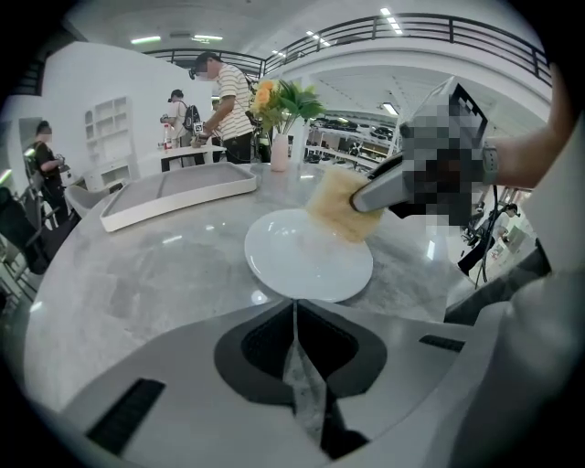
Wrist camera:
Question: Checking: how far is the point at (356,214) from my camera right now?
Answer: ~15.3 cm

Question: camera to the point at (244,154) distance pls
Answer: ~114.2 cm

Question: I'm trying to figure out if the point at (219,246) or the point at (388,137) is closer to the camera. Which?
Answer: the point at (219,246)

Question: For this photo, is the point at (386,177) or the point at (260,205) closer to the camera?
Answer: the point at (386,177)

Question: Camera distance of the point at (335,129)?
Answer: ~222.9 cm

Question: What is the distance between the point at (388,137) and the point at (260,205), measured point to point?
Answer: ~248.4 cm

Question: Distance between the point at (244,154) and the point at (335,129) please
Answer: ~209.9 cm

